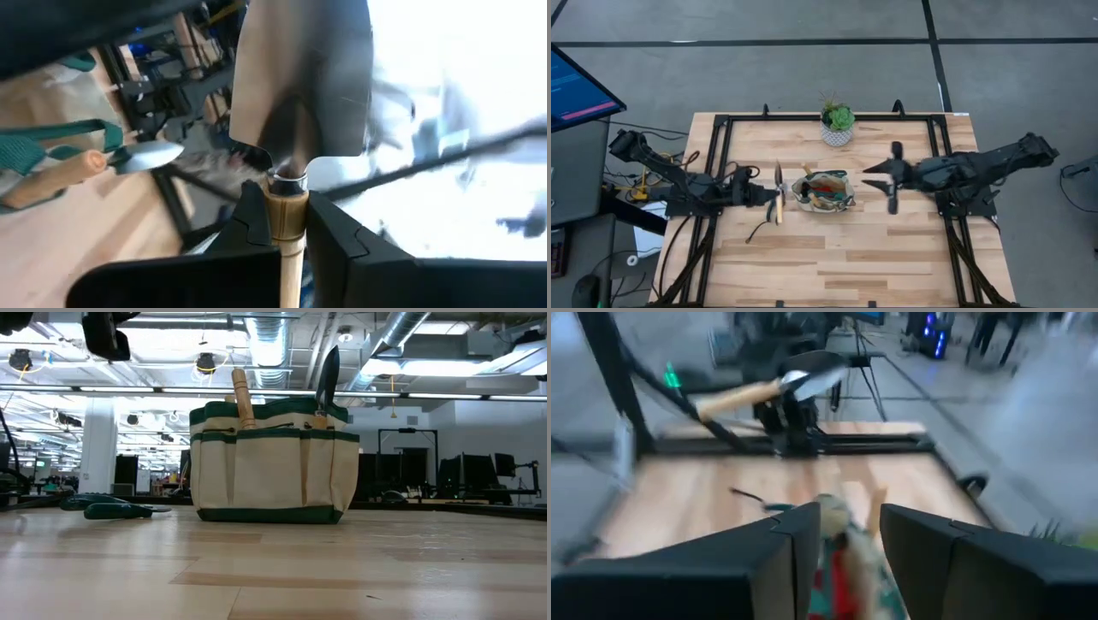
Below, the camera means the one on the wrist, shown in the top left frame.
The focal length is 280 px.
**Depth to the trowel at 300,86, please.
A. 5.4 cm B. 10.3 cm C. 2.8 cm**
B. 10.3 cm

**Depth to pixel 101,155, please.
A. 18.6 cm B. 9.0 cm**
A. 18.6 cm

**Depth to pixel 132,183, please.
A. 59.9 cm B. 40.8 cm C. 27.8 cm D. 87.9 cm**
A. 59.9 cm

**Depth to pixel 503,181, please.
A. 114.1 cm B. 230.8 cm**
B. 230.8 cm

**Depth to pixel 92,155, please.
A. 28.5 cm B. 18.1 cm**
B. 18.1 cm

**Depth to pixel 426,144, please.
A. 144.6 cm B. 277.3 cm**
B. 277.3 cm

